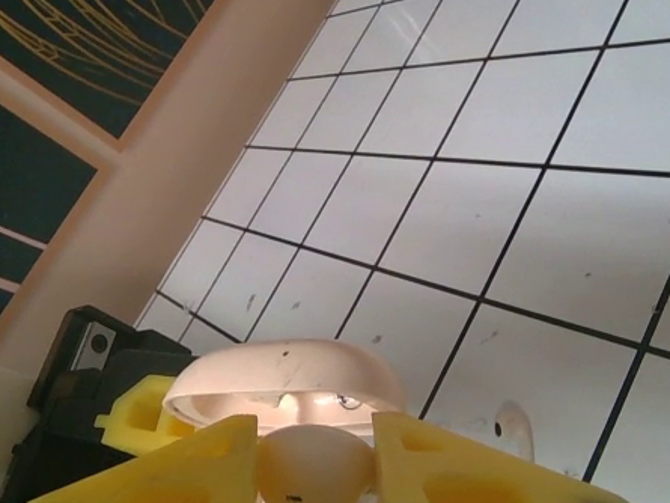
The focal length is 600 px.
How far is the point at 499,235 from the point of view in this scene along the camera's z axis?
39.3cm

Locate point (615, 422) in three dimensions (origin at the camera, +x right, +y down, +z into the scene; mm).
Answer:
(133, 81, 292)

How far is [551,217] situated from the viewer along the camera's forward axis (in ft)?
1.224

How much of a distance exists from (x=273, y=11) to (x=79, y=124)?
0.298m

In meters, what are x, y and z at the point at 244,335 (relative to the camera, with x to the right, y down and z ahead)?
(-0.080, 0.073, 0.521)

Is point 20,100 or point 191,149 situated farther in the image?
point 191,149

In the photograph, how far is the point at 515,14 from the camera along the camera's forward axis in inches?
19.61

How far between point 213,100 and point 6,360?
394 mm

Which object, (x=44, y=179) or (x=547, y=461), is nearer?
(x=547, y=461)

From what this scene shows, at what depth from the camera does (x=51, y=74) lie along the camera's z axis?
2.082 feet

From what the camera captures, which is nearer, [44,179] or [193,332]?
[193,332]

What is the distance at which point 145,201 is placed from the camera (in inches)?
28.22

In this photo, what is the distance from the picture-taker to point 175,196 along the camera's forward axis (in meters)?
0.737

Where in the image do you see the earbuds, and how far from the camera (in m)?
[310,472], 0.090 m

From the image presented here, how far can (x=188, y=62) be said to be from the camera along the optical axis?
0.723m

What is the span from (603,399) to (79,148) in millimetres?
592

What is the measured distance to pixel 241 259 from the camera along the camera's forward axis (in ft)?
1.920

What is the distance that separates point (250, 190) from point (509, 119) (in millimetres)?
303
